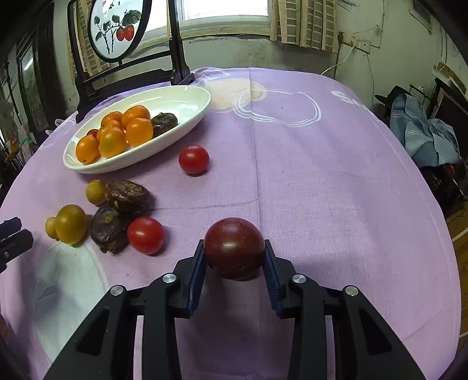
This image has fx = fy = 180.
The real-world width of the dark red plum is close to 0.035 metres.
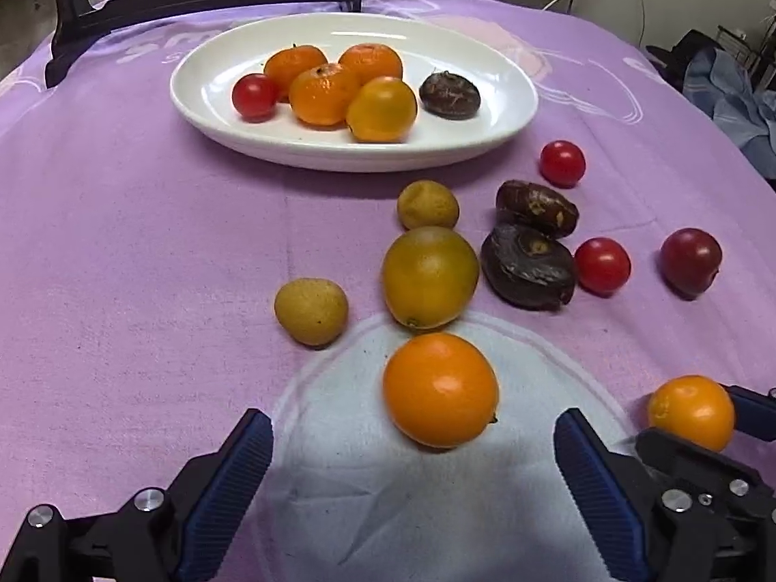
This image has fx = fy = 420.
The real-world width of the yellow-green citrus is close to 0.039 metres.
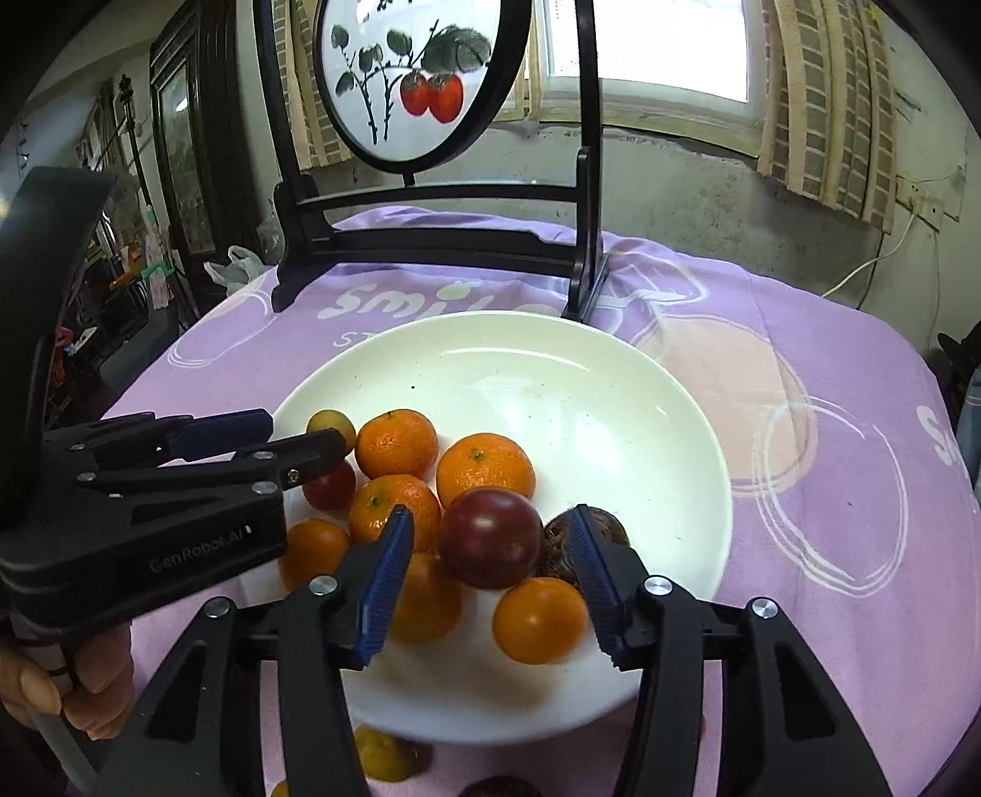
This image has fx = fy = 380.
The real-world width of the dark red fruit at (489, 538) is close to 0.036 metres.
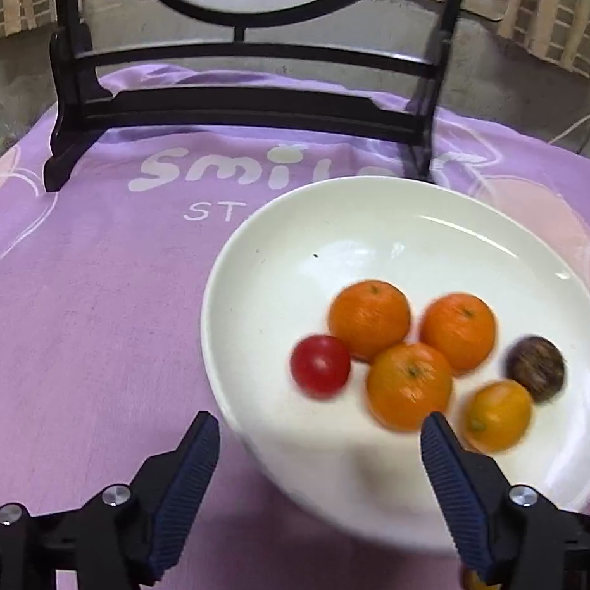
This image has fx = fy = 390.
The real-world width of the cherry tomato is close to 0.029 metres.
